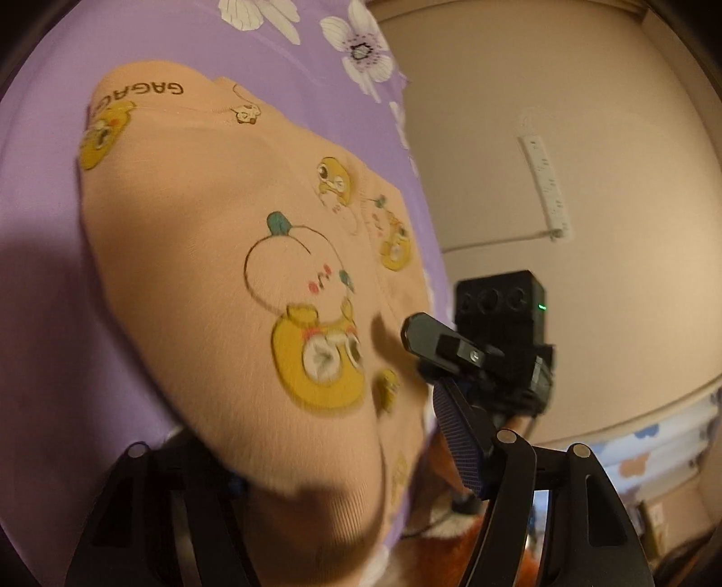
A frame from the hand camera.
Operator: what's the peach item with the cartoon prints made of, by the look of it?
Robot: Soft knit fabric
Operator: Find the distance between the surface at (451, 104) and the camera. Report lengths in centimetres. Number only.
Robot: 81.8
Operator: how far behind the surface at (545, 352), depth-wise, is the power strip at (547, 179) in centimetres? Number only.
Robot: 57.9
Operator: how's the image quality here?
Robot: It's a bit soft and warmly lit, with wide-angle distortion and dark corners.
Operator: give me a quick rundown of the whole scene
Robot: A peach fabric item with yellow and white cartoon characters lies on a purple sheet with white flowers. Black gripper parts show along the bottom, and another black device with a small green light is on the right. Behind it is a plain beige wall with a white power strip, and some patterned fabric at the lower right.
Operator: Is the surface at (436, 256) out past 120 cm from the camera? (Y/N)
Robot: N
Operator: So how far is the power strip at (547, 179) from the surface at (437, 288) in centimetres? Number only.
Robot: 72.8
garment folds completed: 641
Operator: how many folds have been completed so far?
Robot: 641 garment folds have been completed.
